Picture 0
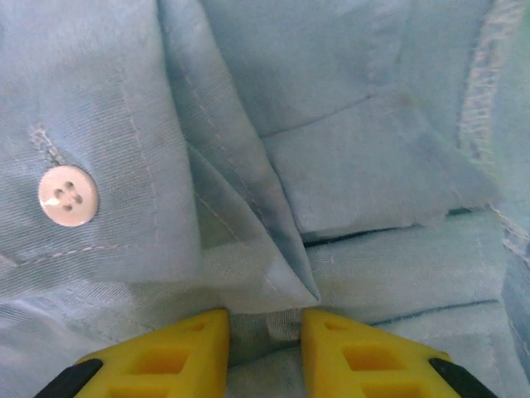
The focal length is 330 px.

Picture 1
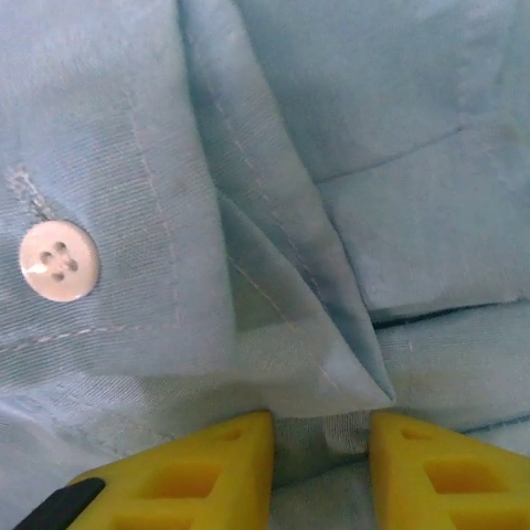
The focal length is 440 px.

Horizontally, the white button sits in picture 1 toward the left.
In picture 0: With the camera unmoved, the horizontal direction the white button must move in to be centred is right.
